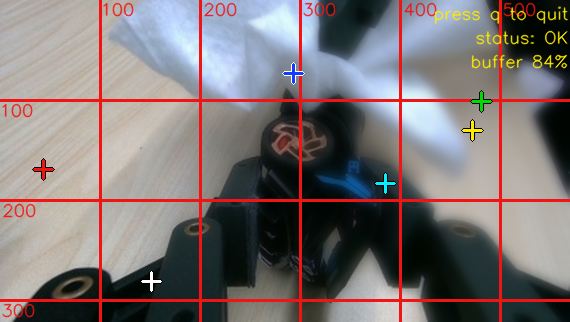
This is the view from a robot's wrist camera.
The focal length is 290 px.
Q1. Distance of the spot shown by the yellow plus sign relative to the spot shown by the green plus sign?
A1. approximately 0.040 m

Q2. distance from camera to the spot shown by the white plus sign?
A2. approximately 0.063 m

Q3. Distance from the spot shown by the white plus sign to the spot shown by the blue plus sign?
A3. approximately 0.061 m

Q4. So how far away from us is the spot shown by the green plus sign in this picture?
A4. approximately 0.220 m

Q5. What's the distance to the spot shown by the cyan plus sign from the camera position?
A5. approximately 0.080 m

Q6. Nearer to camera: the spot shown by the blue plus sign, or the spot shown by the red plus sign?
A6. the spot shown by the blue plus sign

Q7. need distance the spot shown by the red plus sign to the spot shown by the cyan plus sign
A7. approximately 0.165 m

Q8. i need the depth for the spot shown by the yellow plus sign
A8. approximately 0.197 m

